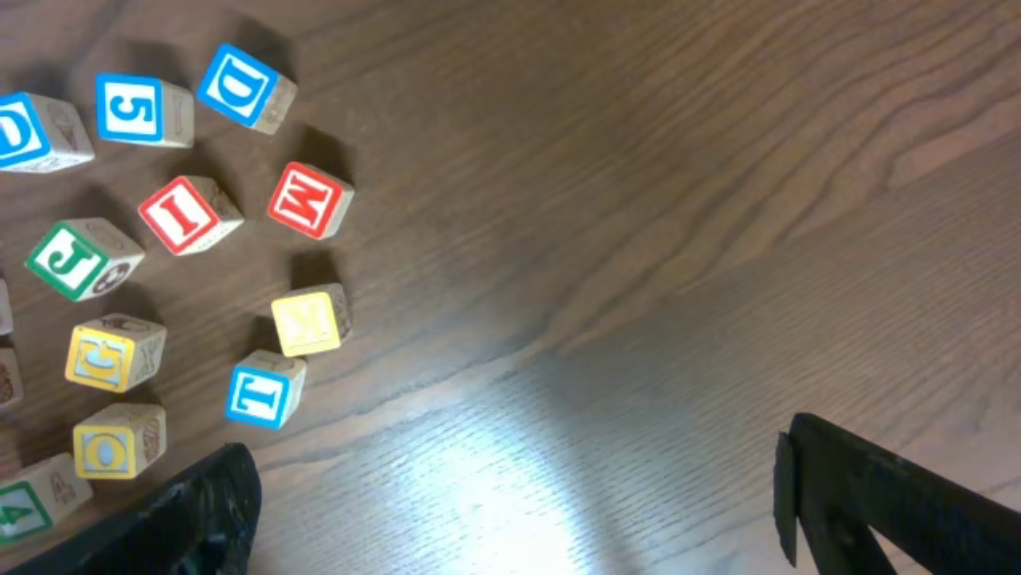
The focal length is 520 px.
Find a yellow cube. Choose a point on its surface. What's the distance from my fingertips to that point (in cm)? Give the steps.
Where the fingertips would meet: pixel (504, 475), depth ≈ 9.5 cm
Yellow cube: pixel (122, 436), depth ≈ 27.1 cm
Forward = object depth - fingertip depth = 27.1 - 9.5 = 17.6 cm
Right of the fingertips ≈ -20.3 cm
Down from the fingertips ≈ 4.6 cm
Total distance = √(forward² + right² + down²) = √(17.6² + (-20.3)² + 4.6²) = 27.3 cm
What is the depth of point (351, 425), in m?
0.31
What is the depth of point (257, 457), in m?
0.31
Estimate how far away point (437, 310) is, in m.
0.30
